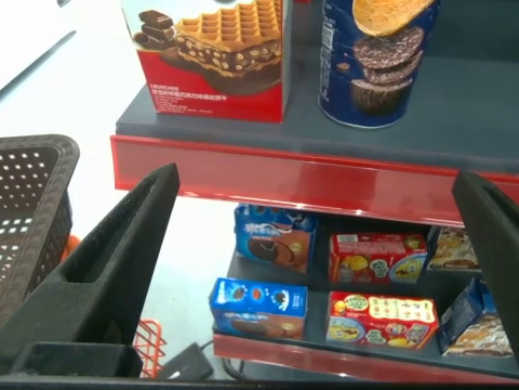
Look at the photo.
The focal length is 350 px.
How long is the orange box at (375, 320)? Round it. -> Around 15 cm
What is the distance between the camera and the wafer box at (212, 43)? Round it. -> Around 21 cm
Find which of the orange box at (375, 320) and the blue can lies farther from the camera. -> The orange box
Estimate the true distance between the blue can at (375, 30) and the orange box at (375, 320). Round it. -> Around 38 cm
